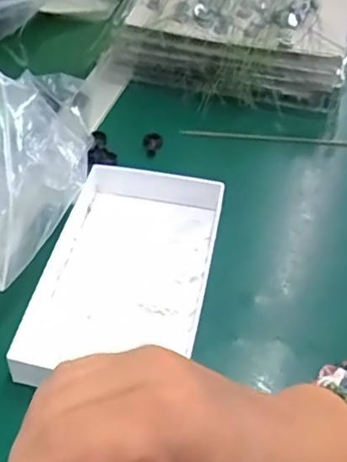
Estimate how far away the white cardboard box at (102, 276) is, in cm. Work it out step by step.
Endpoints: (95, 165), (55, 367)
True span ≈ 13.4 cm
Span in pixels = √((95 − 55)² + (367 − 165)²) = 206 px
Focal length ≈ 610 px
Distance = focal length × true span / span in pixels = 610 × 13.4 / 206 = 39.7 cm
